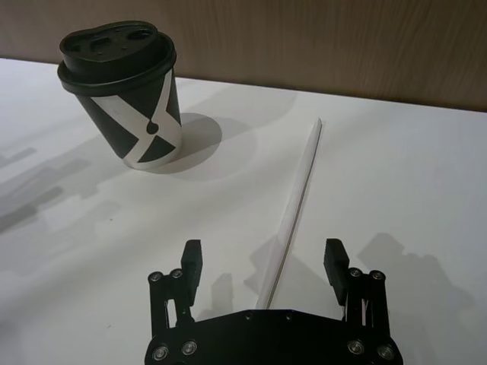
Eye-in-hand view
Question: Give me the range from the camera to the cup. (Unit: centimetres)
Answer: The z-distance from the camera to the cup is 20.4 centimetres.

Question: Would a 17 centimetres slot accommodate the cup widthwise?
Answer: Yes.

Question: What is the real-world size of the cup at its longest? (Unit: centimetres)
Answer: The estimate for the length of the cup is 11.5 centimetres.

